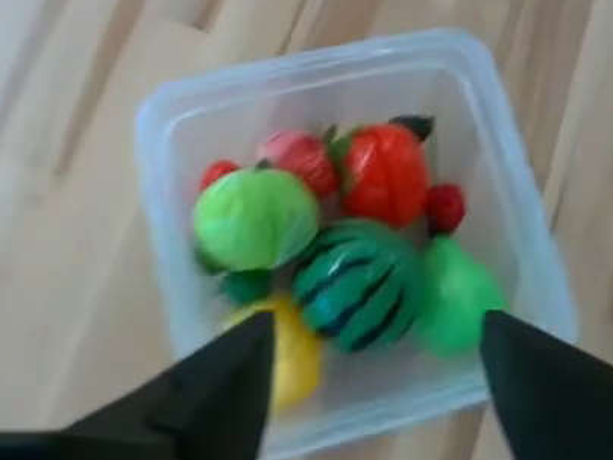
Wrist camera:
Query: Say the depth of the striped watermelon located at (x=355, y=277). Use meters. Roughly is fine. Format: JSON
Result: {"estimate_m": 0.21}
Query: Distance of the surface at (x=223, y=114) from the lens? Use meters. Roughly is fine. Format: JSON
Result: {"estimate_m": 0.30}
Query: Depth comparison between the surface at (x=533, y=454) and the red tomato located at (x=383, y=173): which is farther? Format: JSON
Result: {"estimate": "red tomato located at (x=383, y=173)"}
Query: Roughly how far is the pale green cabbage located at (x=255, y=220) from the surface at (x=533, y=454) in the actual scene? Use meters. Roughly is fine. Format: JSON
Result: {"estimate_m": 0.15}
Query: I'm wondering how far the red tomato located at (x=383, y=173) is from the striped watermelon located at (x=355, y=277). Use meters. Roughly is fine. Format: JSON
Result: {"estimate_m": 0.05}
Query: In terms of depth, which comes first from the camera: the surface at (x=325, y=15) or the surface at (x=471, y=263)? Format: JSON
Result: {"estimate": "surface at (x=471, y=263)"}
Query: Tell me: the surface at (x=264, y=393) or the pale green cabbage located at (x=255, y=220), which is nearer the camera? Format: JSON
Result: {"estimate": "surface at (x=264, y=393)"}
